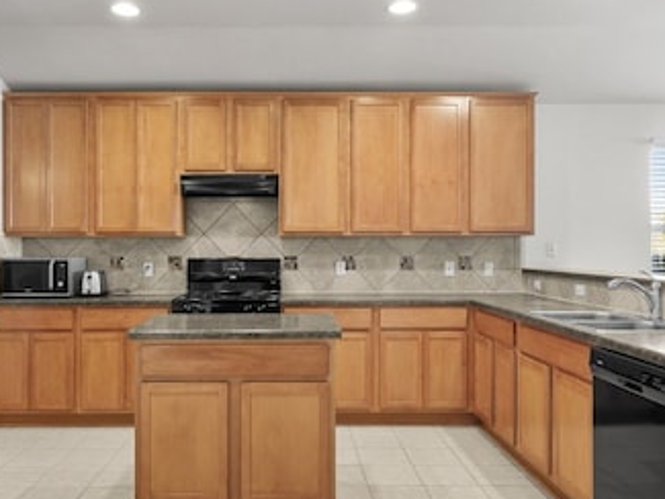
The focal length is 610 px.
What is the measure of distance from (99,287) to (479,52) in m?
3.57

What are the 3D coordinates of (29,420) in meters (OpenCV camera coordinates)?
(-2.33, 1.31, 4.60)

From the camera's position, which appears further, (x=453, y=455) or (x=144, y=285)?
(x=144, y=285)

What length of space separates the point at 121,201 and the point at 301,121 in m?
1.60

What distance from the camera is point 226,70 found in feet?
15.8

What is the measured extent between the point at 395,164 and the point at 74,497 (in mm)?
3267

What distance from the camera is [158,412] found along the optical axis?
2.79 m

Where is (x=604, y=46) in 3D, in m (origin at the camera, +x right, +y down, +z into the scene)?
(2.08, -1.56, 4.70)

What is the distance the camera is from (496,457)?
398 cm

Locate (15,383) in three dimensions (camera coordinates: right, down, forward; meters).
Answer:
(-2.40, 1.01, 4.54)

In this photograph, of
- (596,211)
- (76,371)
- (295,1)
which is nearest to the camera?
(295,1)

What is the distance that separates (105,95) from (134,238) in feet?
3.96

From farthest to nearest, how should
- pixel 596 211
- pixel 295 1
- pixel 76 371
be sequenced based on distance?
pixel 596 211
pixel 76 371
pixel 295 1

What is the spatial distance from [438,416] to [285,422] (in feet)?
7.24

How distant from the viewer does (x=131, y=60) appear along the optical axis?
4.69 meters

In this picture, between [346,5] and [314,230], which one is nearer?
[346,5]

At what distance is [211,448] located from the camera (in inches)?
110

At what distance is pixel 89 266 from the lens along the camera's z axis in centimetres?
522

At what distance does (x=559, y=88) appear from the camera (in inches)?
205

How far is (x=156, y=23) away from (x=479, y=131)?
2629 millimetres

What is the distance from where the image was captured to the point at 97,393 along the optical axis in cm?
457

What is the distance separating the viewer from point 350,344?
4673 millimetres
